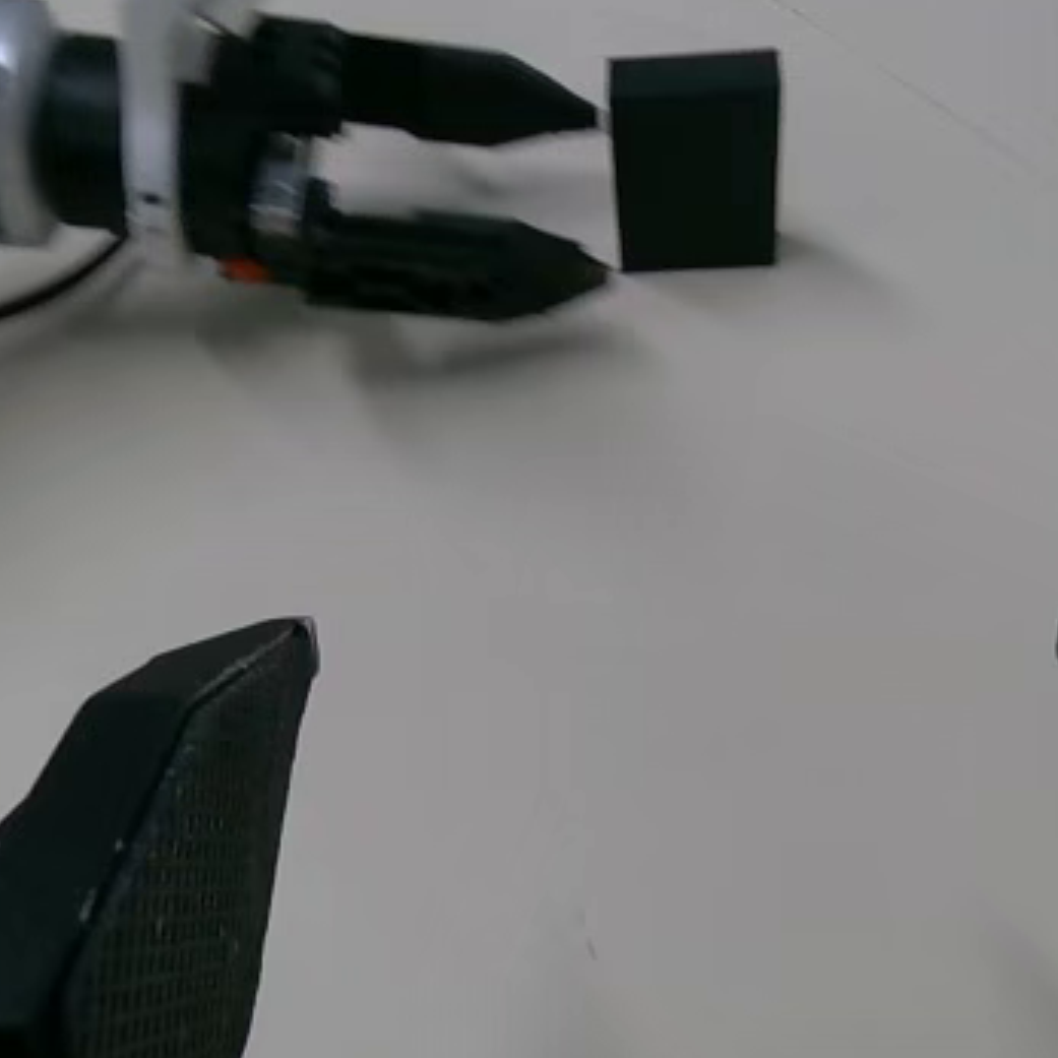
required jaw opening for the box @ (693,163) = 4.2 centimeters
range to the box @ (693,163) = 31.2 centimeters
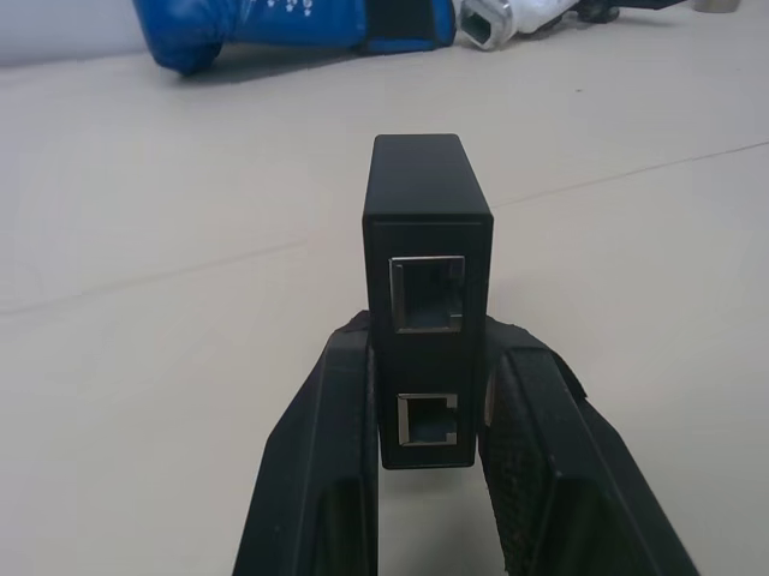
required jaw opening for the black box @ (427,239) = 1.9 centimeters
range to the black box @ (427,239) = 7.4 centimeters
